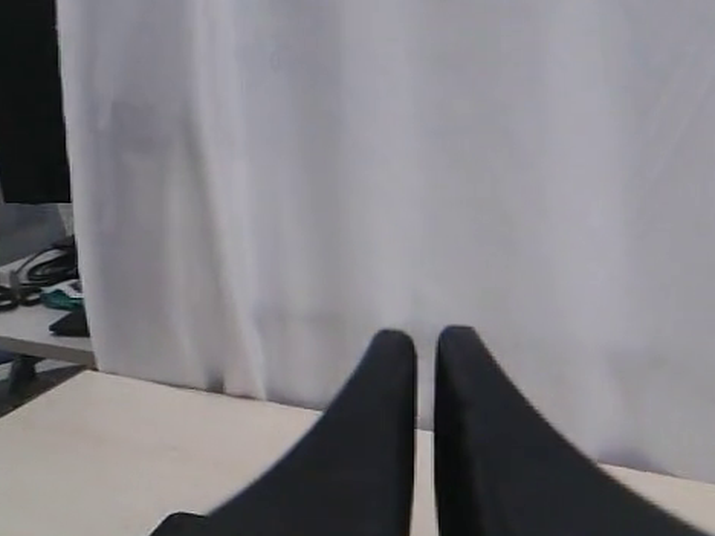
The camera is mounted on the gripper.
Prompt: Find the depth of the point at x=48, y=3. Roughly is fine.
Response: The estimated depth of the point at x=48, y=3 from the camera is 125 cm.

Prompt: How far from the camera would you say the point at x=173, y=52 is? Roughly is fine.
Response: The depth at the point at x=173, y=52 is 83 cm.

Prompt: Measure the straight-line distance from the point at x=283, y=468 to the point at x=602, y=478. Roughly is fine.
Response: The point at x=283, y=468 and the point at x=602, y=478 sit about 3 cm from each other.

